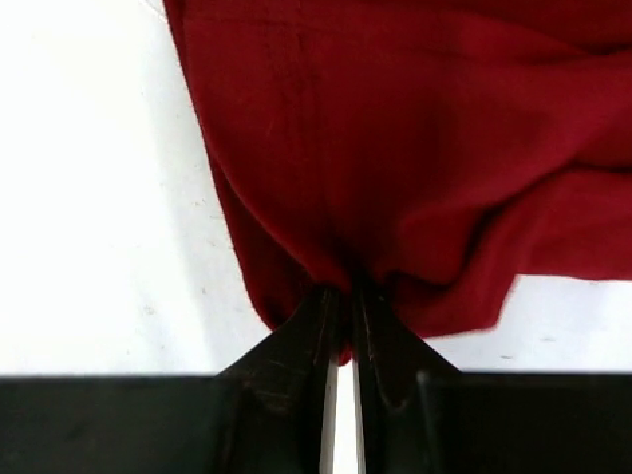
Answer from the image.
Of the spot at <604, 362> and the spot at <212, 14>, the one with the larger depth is the spot at <604, 362>.
